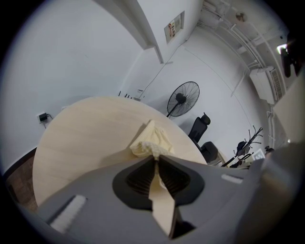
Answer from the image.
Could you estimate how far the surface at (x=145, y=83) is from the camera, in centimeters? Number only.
141.5
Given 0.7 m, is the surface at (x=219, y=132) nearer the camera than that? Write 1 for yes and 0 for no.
0
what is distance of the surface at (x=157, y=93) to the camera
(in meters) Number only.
1.640
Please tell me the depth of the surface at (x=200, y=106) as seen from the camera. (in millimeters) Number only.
1510
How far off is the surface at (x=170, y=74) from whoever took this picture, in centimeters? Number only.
143.1
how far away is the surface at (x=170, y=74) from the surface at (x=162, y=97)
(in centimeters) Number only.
57.7
